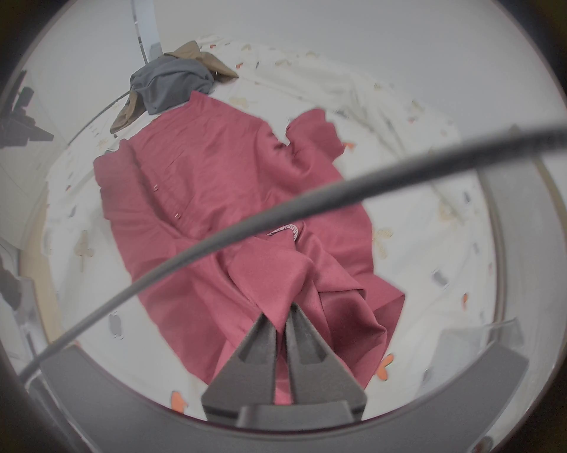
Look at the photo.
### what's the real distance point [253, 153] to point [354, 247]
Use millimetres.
216 mm

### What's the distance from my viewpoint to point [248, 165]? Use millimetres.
239 mm

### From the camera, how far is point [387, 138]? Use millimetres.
311 mm

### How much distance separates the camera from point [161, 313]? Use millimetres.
132 mm

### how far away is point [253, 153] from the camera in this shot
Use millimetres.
245 mm

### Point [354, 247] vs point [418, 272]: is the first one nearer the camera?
Yes

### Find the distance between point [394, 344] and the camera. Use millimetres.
157 mm

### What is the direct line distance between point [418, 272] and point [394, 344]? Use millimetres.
126 mm

